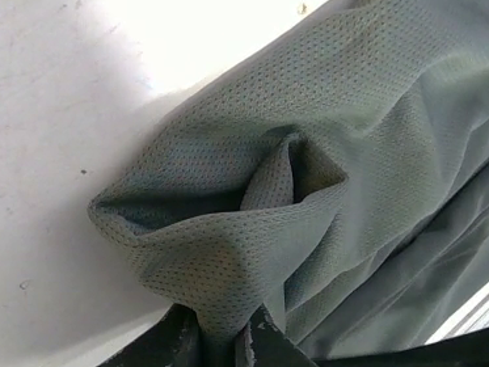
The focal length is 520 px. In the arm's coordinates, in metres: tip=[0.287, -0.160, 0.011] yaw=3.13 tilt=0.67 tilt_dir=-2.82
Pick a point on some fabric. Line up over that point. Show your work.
Fabric: at (348, 184)
Going straight down, the gripper lands at: (216, 284)
Error right in the image ≈ 0.040 m
Error up in the image ≈ 0.025 m
Image right, in the arm's axes = (cos(yaw), sin(yaw)) = (cos(3.13), sin(3.13)) = (-1.000, 0.012)
Image up, in the arm's axes = (-sin(yaw), cos(yaw)) = (-0.012, -1.000)
Move = error right × image right + error up × image up = 0.040 × (-1.000, 0.012) + 0.025 × (-0.012, -1.000) = (-0.040, -0.025) m
Target = tip + move = (0.287, -0.160) + (-0.040, -0.025) = (0.247, -0.185) m
Length of the move = √((-0.040)² + (-0.025)²) = 0.047 m
Lined up already (within 0.02 m)? 0.047 ≥ 0.02, so no
